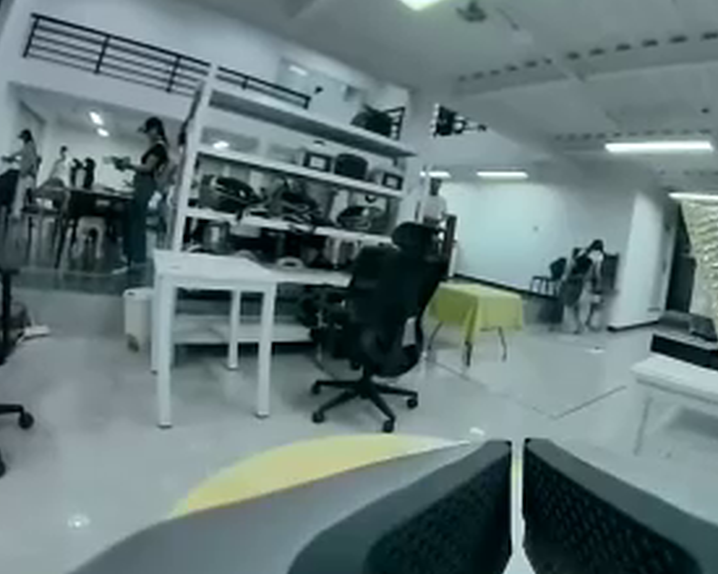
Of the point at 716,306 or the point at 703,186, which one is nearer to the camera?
the point at 716,306

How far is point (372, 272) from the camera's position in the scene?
2.566m

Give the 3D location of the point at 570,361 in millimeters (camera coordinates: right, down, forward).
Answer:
(2102, 828, 3641)

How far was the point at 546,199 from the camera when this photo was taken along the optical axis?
5.110 metres

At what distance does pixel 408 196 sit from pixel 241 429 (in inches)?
105.14

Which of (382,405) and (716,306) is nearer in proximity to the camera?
(716,306)

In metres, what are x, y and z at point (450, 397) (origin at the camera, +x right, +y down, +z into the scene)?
(0.604, 0.792, 2.726)

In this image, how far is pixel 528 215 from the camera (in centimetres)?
531.5

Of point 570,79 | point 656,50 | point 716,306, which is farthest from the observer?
point 570,79

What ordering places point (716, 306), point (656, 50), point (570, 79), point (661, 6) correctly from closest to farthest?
1. point (716, 306)
2. point (661, 6)
3. point (656, 50)
4. point (570, 79)

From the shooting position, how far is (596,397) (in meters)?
2.719

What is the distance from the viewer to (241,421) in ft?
7.284

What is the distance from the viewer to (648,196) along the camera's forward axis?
4457mm

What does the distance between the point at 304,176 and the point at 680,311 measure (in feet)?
19.063

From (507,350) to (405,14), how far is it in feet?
11.180

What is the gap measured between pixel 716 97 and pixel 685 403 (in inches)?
142.03

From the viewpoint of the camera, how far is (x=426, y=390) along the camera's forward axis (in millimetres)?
2863

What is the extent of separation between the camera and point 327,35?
3.516 metres

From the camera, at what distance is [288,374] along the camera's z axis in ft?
9.619

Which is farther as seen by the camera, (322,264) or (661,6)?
(322,264)

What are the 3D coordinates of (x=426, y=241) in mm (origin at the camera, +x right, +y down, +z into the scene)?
(345, -238, 2063)

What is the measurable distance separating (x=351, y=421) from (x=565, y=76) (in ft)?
10.685

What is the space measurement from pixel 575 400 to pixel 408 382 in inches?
51.38
